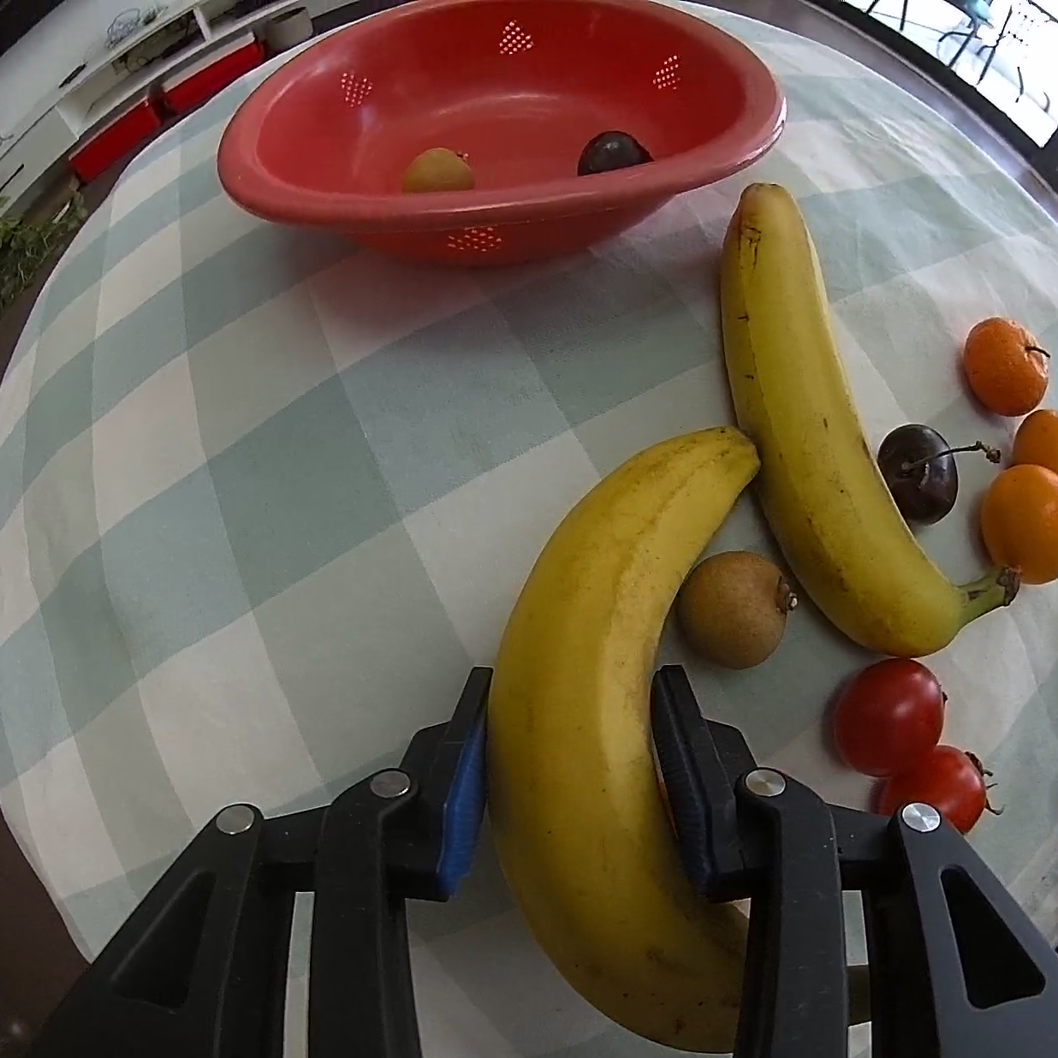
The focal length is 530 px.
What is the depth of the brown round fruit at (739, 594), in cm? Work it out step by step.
Physical size ≈ 2.9 cm
Endpoints: (707, 660), (760, 554)
Size in pixels = √((760 − 707)² + (660 − 554)²) = 119 px
Distance from the camera = focal length × physical size / size in pixels = 530 × 2.9 / 119 = 12.9 cm
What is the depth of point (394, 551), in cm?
14.4
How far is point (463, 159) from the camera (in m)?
0.156
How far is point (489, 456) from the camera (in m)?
0.150
